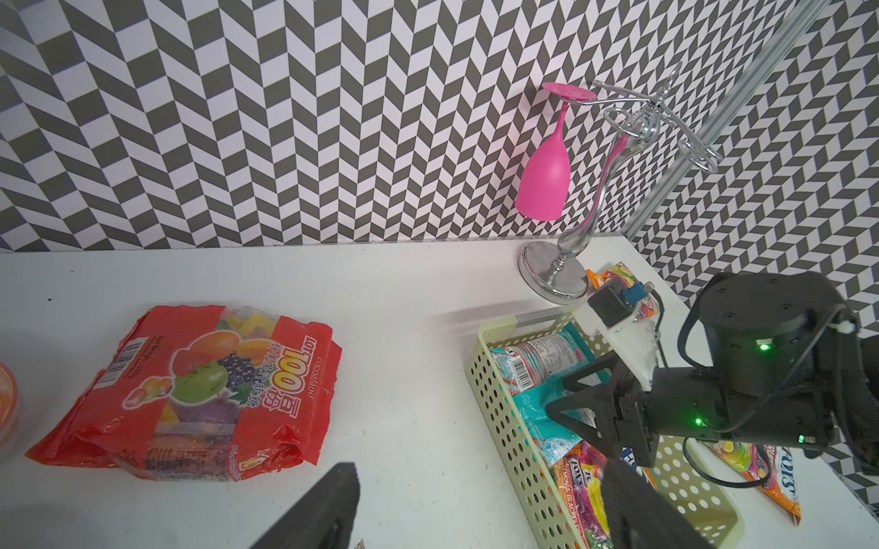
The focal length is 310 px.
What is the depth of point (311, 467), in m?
0.306
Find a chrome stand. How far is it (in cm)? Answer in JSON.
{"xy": [554, 273], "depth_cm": 61.4}
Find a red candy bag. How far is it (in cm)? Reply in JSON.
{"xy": [208, 399], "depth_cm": 26.2}
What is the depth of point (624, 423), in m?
0.285
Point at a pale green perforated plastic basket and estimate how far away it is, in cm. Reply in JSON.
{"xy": [700, 500], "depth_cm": 35.9}
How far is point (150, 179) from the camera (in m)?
0.352
